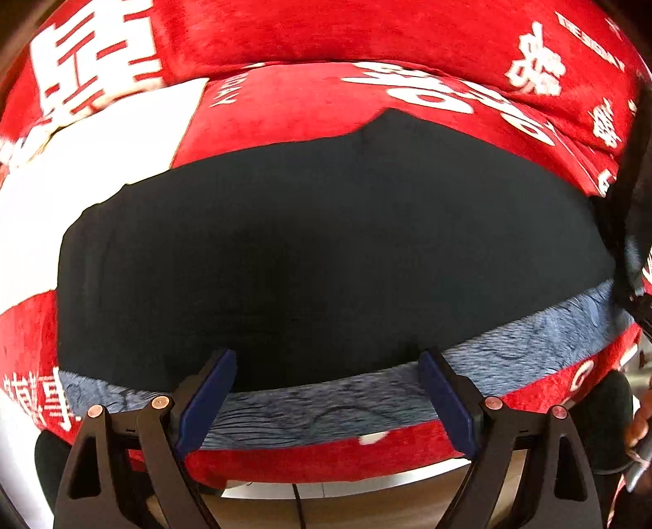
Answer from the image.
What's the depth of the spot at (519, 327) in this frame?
12.5 centimeters
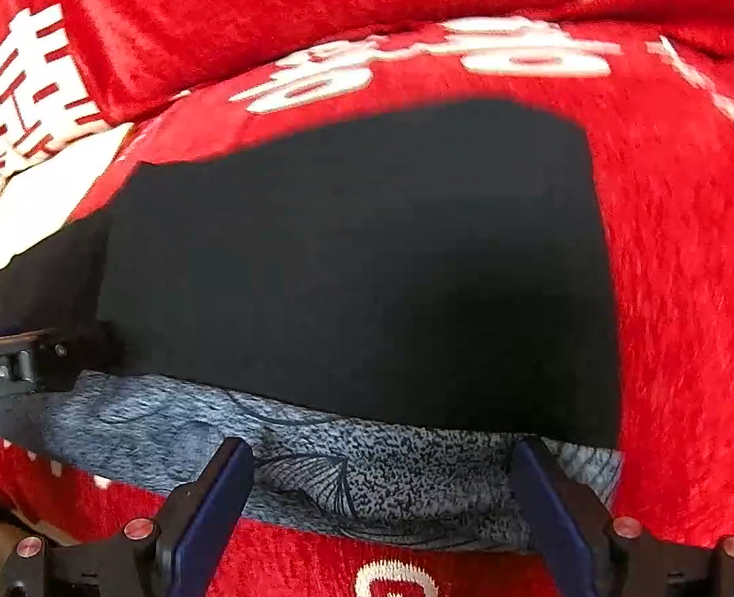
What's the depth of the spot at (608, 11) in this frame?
31.1 centimeters
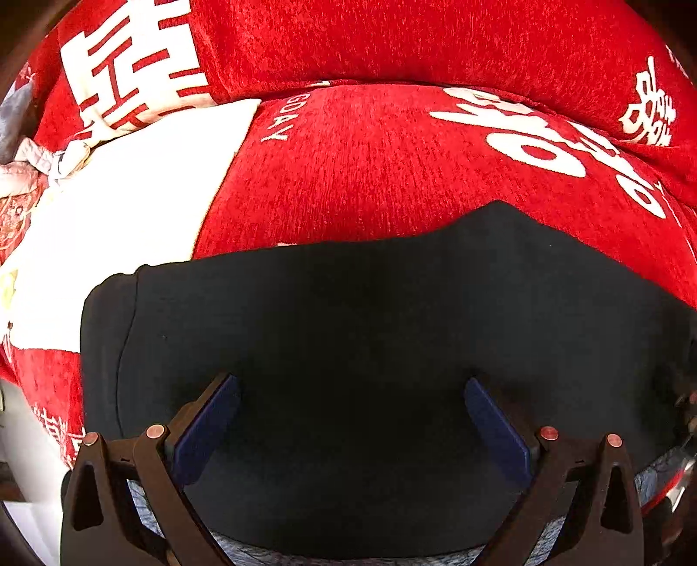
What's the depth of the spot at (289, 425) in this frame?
10.0 centimeters
